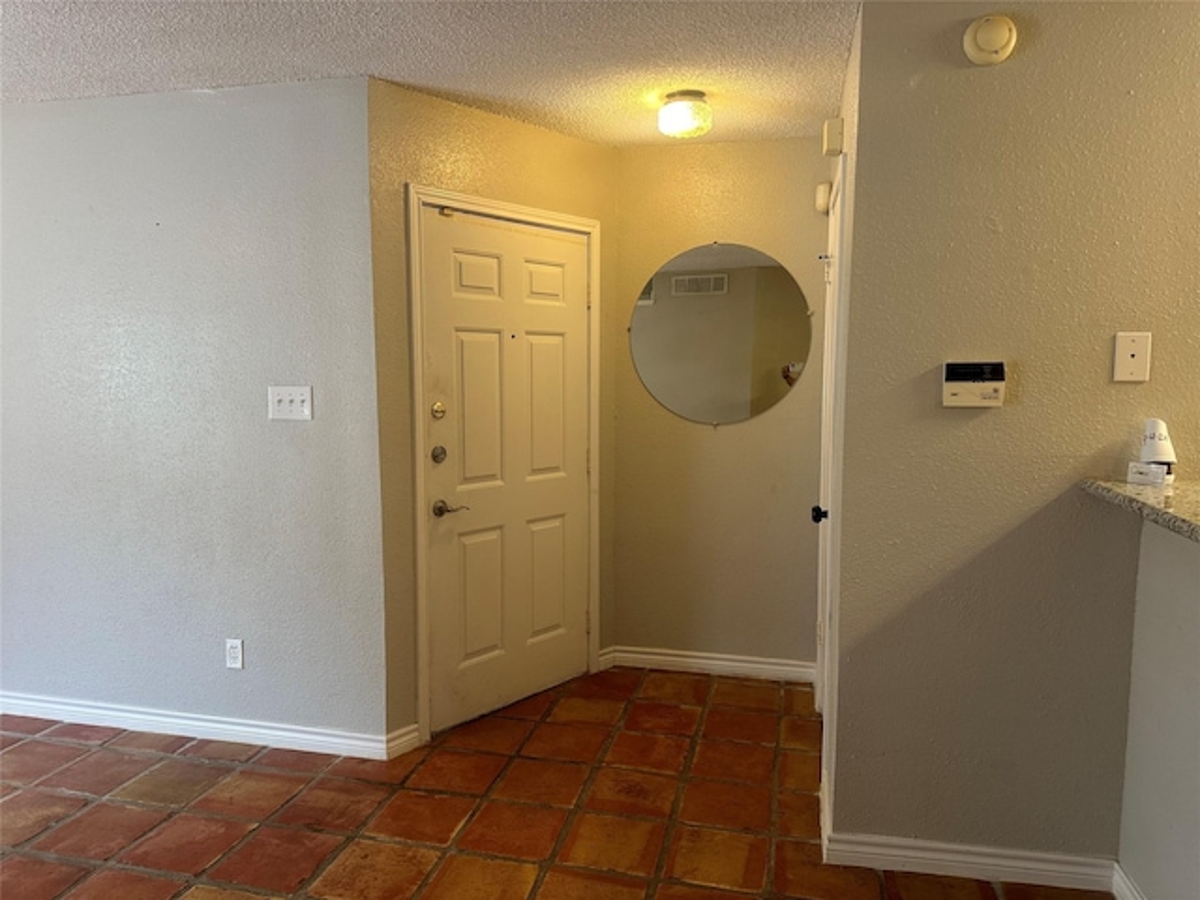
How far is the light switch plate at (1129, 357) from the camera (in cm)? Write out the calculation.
Edge pixels: (1132, 331), (1132, 383)
Actual size ≈ 11.9 cm
Size in pixels = 383 - 331 = 52 px
Focal length ≈ 810 px
Distance from the camera = focal length × actual size / size in pixels = 810 × 11.9 / 52 = 185.4 cm
